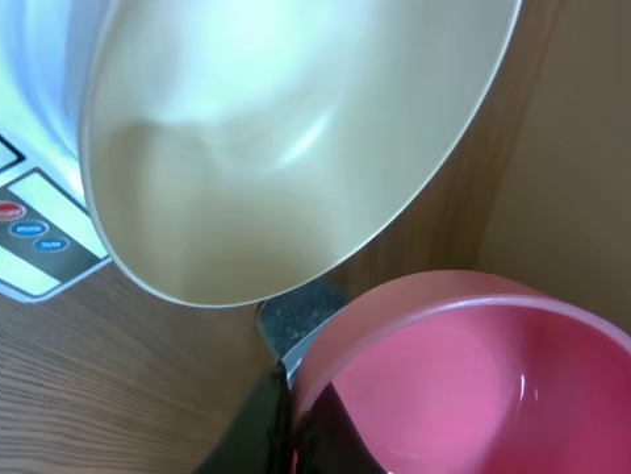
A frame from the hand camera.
real distance the spot at 268,265 to the spot at 600,111 = 412 mm.
further back: the spot at 519,184 or the spot at 293,142 = The spot at 519,184.
the spot at 268,265 observed depth = 195 mm.
